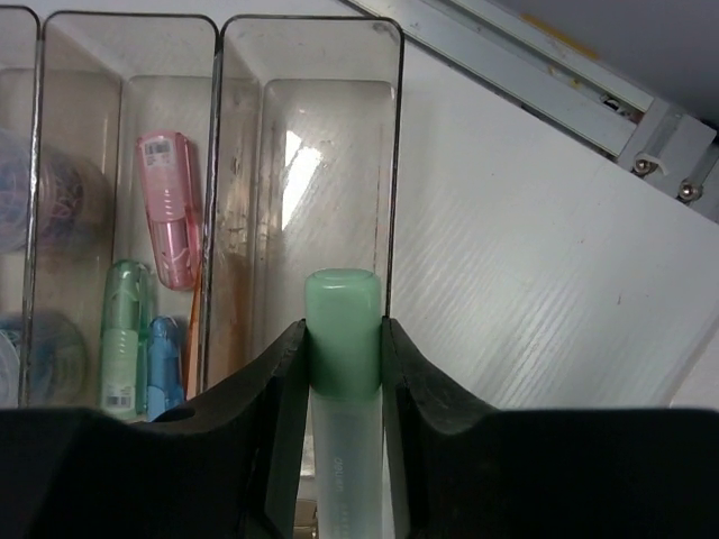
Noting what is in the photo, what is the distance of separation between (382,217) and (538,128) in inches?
3.78

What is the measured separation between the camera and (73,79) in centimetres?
20.6

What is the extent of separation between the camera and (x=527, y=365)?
9.25 inches

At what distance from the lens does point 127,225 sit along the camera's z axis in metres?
0.245

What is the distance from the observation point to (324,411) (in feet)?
0.446

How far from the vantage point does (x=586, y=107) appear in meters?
0.242

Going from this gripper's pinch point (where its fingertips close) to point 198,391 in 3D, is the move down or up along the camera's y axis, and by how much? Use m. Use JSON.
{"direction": "down", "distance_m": 0.030}

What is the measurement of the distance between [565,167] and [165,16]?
205 mm

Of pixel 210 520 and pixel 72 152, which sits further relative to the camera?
pixel 72 152

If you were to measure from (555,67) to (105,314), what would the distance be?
28.1 cm

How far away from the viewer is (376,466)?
0.143 m

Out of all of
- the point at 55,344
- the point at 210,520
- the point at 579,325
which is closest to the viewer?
the point at 210,520

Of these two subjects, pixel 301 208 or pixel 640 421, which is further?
pixel 301 208

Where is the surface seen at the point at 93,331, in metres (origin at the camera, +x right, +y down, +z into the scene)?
(-0.143, 0.032, 0.235)

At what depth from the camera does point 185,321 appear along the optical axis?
243 mm

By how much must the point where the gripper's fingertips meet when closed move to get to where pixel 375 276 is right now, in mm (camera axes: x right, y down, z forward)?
(9, -18, -16)

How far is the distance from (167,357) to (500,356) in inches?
6.85

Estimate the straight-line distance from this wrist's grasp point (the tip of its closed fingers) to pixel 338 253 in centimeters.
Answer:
9.6

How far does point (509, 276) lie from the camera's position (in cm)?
23.6

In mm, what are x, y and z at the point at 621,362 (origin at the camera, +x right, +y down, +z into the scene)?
(137, 47, 232)

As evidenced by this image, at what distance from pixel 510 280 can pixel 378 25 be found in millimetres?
139

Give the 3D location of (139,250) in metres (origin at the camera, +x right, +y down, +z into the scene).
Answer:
(-0.123, -0.012, 0.244)

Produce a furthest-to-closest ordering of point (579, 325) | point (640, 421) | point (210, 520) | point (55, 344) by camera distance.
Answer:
point (579, 325)
point (55, 344)
point (210, 520)
point (640, 421)

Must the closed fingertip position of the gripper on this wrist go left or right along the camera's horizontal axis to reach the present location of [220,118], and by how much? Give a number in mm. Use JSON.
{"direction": "left", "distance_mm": 53}

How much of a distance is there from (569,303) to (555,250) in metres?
0.029

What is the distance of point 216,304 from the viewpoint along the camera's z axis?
0.631 feet
